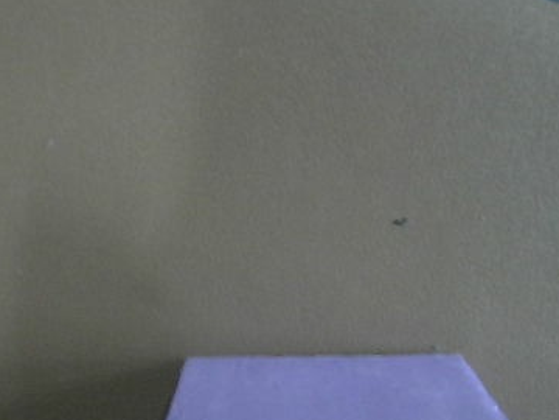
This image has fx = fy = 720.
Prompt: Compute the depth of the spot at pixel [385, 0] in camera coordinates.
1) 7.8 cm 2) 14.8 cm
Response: 2

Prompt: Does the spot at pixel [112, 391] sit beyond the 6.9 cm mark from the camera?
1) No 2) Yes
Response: 2

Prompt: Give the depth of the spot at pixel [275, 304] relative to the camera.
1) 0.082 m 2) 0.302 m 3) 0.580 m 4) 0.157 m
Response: 4

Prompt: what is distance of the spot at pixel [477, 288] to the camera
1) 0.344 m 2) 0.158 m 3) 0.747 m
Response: 2

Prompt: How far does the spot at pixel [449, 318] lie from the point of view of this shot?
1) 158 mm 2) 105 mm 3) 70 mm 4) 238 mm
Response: 1

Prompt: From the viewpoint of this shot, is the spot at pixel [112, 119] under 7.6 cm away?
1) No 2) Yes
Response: 1

